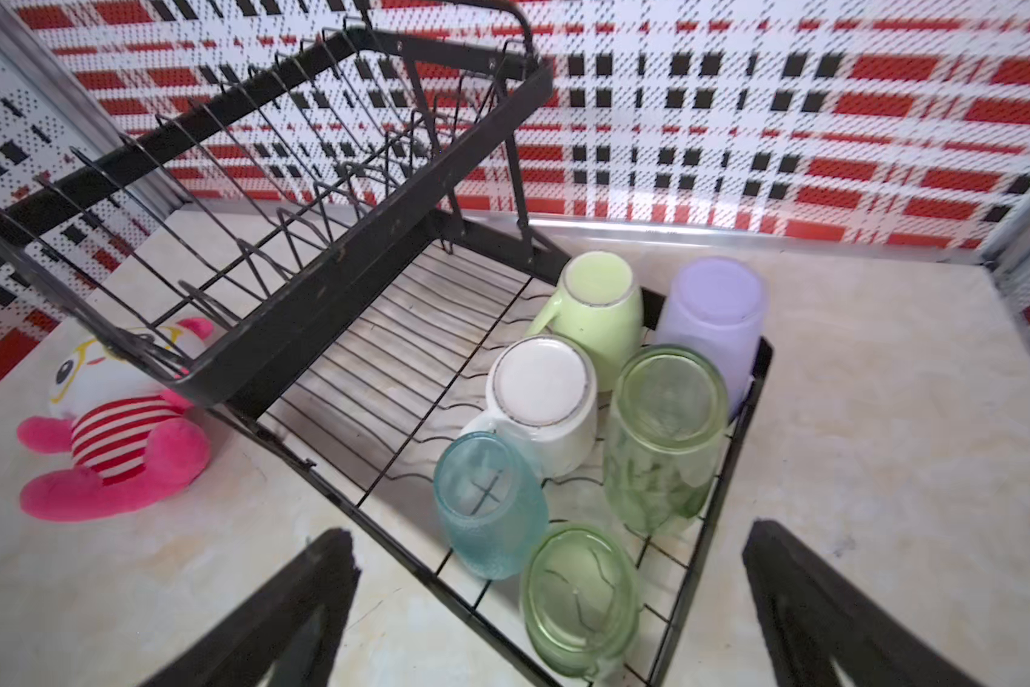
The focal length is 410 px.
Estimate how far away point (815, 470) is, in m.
0.36
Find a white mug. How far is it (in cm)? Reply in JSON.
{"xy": [541, 379], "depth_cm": 30.6}
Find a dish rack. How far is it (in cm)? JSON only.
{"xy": [367, 299], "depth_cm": 47.2}
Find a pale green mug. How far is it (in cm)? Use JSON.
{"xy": [593, 311], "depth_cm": 31.5}
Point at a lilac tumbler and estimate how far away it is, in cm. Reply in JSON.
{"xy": [715, 307], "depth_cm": 27.1}
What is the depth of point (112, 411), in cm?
36.4
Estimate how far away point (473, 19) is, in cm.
43.1
